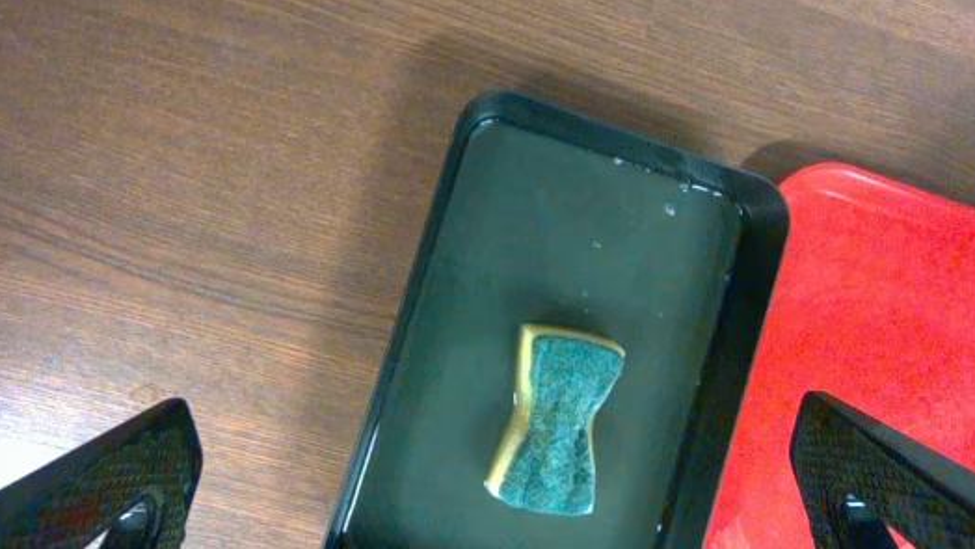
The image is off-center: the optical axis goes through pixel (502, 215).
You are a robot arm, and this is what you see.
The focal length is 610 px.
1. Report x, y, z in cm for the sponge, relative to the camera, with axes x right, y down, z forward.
(3.6, 7.7, 31.6)
